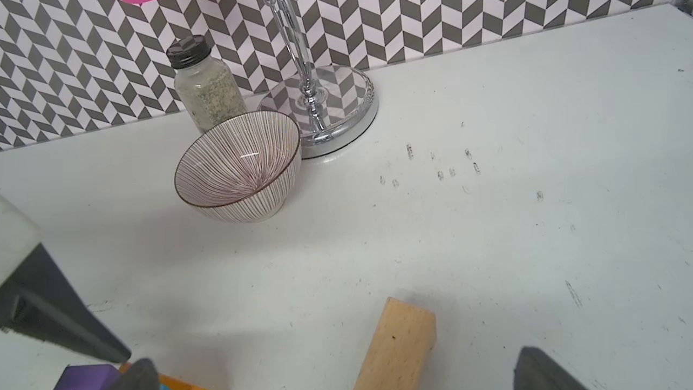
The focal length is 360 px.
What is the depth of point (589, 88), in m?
0.349
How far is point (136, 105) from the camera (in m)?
0.542
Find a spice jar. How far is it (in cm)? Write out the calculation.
Location: (206, 85)
Endpoints: (178, 93), (228, 68)
Span in the image = √((228 − 178)² + (93 − 68)²) = 56 px
Real span ≈ 5.7 cm
Distance = focal length × real span / span in the image = 360 × 5.7 / 56 = 36.6 cm
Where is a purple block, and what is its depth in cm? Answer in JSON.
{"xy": [83, 380], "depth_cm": 14.9}
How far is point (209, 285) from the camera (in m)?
0.294
